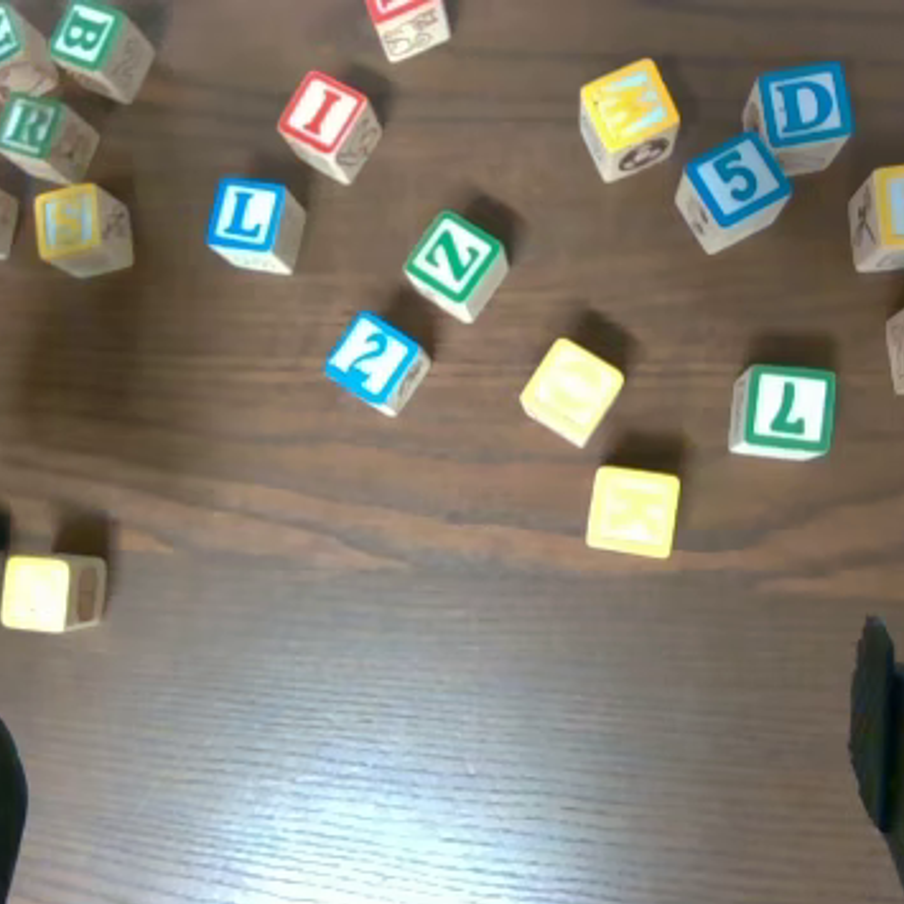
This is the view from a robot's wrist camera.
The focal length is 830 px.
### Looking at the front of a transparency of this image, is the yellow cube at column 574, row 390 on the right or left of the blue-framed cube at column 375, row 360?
Right.

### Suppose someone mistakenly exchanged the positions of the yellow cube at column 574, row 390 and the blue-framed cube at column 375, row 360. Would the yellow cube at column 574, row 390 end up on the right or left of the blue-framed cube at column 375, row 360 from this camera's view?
Left.

